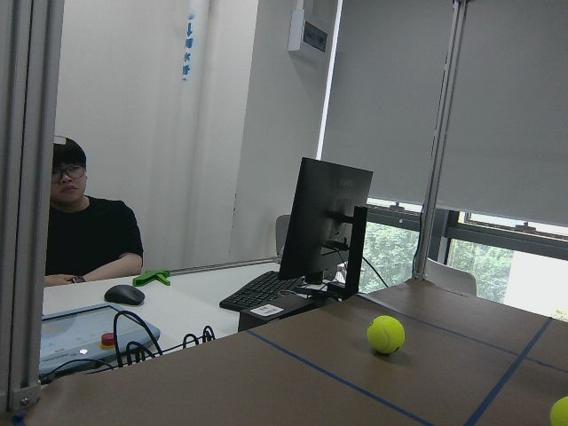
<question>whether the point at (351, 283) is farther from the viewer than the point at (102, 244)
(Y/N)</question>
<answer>N</answer>
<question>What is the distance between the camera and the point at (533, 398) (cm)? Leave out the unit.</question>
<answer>66</answer>
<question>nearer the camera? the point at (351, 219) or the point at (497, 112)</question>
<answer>point at (351, 219)</answer>
